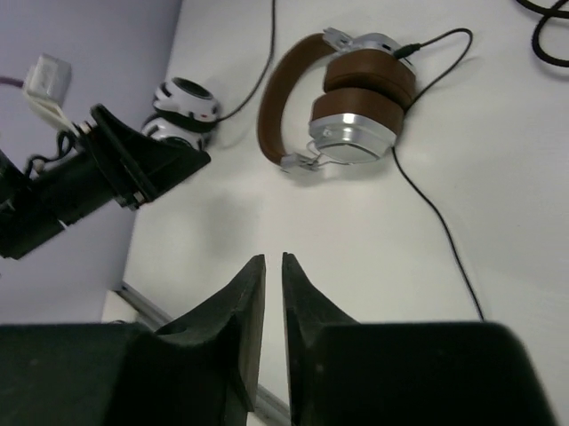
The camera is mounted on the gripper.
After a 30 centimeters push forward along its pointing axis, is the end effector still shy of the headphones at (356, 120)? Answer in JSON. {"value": false}
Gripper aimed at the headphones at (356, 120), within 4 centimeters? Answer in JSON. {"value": false}
